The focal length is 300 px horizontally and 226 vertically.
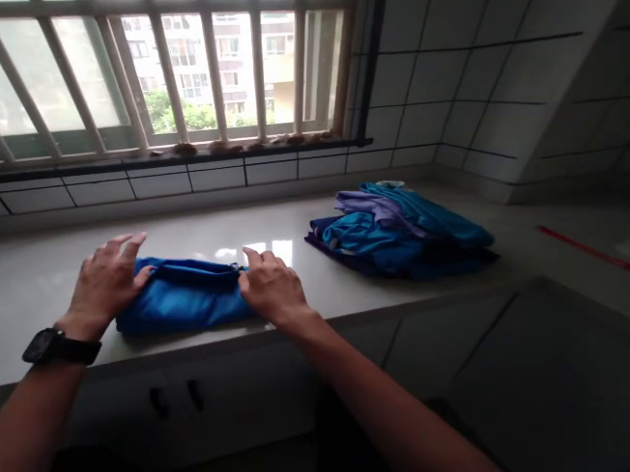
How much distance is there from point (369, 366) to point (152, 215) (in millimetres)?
750

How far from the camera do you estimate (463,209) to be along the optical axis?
0.892 meters

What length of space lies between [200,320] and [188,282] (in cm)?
7.5

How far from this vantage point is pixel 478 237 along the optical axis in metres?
0.571

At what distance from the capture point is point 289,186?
2.954 ft

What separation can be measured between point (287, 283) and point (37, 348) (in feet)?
0.898

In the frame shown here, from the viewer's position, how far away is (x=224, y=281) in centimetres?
45.9

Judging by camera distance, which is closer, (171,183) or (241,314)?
(241,314)

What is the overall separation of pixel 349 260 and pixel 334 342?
24.3 centimetres

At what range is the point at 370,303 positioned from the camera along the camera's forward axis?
52.2 centimetres

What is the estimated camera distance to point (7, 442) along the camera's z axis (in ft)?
0.689

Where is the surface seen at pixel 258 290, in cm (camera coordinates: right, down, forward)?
(-7.0, 9.0, 37.4)

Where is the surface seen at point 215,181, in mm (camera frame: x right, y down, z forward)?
(-268, -195, 782)

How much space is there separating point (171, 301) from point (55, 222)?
57.4cm

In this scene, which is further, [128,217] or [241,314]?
[128,217]

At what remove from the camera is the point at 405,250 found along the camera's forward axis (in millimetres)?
520

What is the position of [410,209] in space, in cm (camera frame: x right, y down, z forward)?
(15.9, -6.1, 56.9)

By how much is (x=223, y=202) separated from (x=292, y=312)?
0.622 m

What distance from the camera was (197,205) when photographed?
0.829m

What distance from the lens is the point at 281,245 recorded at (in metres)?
1.072
